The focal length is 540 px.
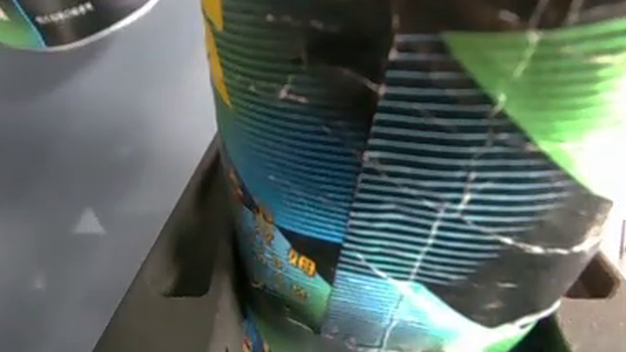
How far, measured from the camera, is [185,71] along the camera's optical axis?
0.703ft

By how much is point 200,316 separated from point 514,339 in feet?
0.14

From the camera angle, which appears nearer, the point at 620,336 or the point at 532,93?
the point at 532,93

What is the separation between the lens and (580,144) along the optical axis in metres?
0.05

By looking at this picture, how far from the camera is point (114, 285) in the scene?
0.17 m

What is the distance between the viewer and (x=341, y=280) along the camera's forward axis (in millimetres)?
67

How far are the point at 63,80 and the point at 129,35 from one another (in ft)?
0.10

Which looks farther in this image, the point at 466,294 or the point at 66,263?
the point at 66,263

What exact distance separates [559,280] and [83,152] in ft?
0.56

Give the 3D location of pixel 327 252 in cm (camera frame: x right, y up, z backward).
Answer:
(0.2, -0.9, -6.5)

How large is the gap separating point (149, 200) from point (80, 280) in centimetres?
3.3

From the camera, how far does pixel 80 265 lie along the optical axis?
17.5cm

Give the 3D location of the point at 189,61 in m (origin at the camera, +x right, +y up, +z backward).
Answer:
(-0.050, 0.046, -0.217)

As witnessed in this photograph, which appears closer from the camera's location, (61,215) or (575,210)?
(575,210)

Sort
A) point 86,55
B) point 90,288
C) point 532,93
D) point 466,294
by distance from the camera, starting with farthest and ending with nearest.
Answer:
point 86,55 → point 90,288 → point 466,294 → point 532,93

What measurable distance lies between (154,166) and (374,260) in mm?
145

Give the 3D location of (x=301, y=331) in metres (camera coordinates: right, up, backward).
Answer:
(-0.002, -0.022, -0.079)

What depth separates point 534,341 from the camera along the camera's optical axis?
7.9 centimetres

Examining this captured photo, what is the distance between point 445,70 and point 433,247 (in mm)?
22

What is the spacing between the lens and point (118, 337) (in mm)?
72

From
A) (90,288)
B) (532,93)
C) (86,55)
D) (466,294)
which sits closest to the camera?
(532,93)

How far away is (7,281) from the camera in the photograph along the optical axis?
0.17 meters

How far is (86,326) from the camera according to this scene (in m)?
0.17
